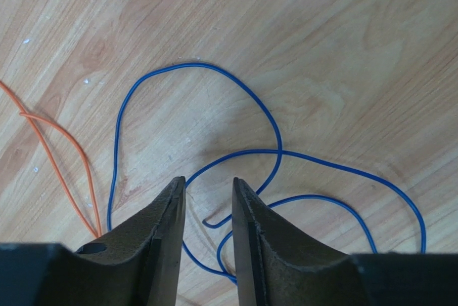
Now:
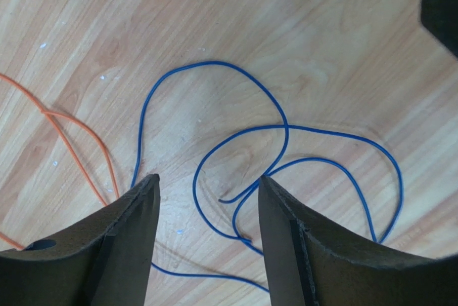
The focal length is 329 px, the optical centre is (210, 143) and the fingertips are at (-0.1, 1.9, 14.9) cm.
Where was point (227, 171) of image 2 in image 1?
[217, 199]
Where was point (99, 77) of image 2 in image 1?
[83, 81]
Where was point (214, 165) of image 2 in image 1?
[203, 192]
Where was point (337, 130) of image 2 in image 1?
[352, 166]
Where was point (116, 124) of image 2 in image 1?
[98, 134]
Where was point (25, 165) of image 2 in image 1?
[5, 168]
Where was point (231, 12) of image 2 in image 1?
[233, 15]
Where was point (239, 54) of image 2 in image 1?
[239, 66]
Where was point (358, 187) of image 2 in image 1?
[371, 236]
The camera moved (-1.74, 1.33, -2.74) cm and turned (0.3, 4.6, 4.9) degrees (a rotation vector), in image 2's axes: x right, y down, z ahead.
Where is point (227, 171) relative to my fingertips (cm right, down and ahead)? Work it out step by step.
Same point in image 1: (217, 199)
Lens distortion: small
With the camera's turn undone = (217, 199) rotated by (-0.3, -4.6, -4.9) degrees = (195, 201)
Parallax in x = 195 - 227 = -32 px
Pixels from centre = 195 - 210 = -15 px
Depth = (focal length · move right - pixels from centre · move ahead) / parallax = (329 · (-1.74) - (-15) · (-2.74)) / (-32) = (-572.46 - 41.1) / (-32) = -613.56 / (-32) = 19.2 cm
Right of the camera = (x - centre x) · depth / focal length = (227 - 210) · 19.2 / 329 = 1.0 cm
Down from the camera = (y - centre y) · depth / focal length = (171 - 143) · 19.2 / 329 = 1.6 cm
From the fingertips = (right, down, depth) - fingertips = (1.0, 1.6, 19.2) - (-0.1, 1.9, 14.9) = (1.1, -0.3, 4.3) cm
If I closed now, would that point be between the fingertips? no
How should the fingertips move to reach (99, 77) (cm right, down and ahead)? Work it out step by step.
Same point in image 1: (83, 81)
Lens distortion: small
With the camera's turn undone = (83, 81) rotated by (-0.3, -4.6, -4.9) degrees = (47, 93)
Parallax in x = 47 - 99 = -52 px
Pixels from centre = 47 - 210 = -163 px
Depth = (focal length · move right - pixels from centre · move ahead) / parallax = (329 · (-1.74) - (-163) · (-2.74)) / (-52) = (-572.46 - 446.62) / (-52) = -1019.08 / (-52) = 19.6 cm
Right of the camera = (x - centre x) · depth / focal length = (99 - 210) · 19.6 / 329 = -6.6 cm
Down from the camera = (y - centre y) · depth / focal length = (77 - 143) · 19.6 / 329 = -3.9 cm
From the fingertips = (right, down, depth) - fingertips = (-6.6, -3.9, 19.6) - (-0.1, 1.9, 14.9) = (-6.5, -5.8, 4.7) cm
If I closed now, would that point be between the fingertips? no
